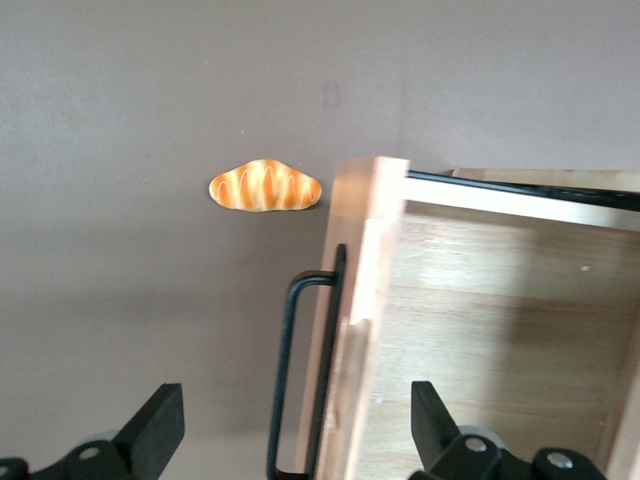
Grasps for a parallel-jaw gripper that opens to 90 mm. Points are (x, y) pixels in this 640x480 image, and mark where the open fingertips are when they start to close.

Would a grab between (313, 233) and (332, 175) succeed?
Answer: No

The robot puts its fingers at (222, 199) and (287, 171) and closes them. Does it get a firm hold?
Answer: No

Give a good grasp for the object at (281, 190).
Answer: [[266, 152], [268, 217]]

